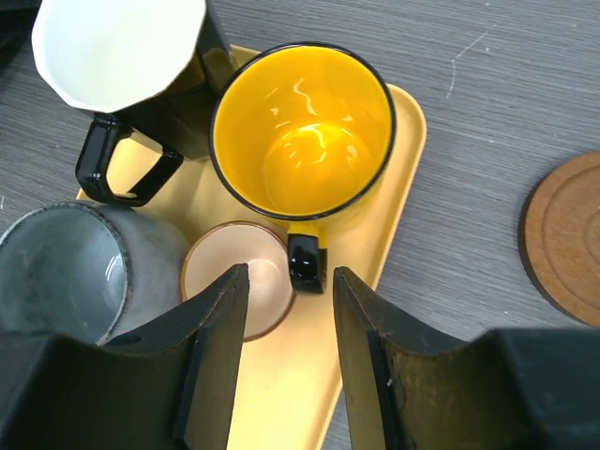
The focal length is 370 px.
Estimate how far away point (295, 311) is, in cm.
24.1
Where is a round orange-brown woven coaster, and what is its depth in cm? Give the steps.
Position in the image: (559, 239)
Edges: (559, 167), (559, 307)
Apparent span = 307 - 167 = 140 px
Real span ≈ 8.5 cm
Distance = focal length · real span / apparent span = 370 · 8.5 / 140 = 22.5 cm
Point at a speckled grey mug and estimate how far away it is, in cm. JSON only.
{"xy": [90, 269], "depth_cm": 23.9}
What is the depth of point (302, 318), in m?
0.240
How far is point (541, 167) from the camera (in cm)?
23.5
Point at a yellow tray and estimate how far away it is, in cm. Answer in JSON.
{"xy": [291, 377], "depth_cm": 23.5}
